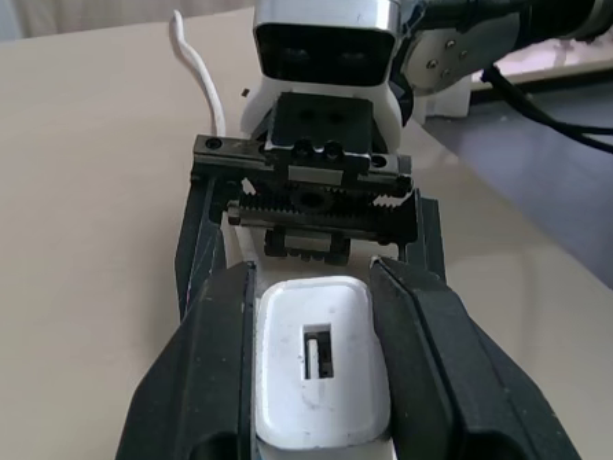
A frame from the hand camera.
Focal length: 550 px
| the point at x=267, y=383/the point at x=186, y=385 closer to camera | The point at x=186, y=385. |
| closer to viewer the point at x=201, y=95 vs the point at x=138, y=412 | The point at x=138, y=412. |
| the point at x=378, y=46 vs the point at x=183, y=354 farther | The point at x=378, y=46. |
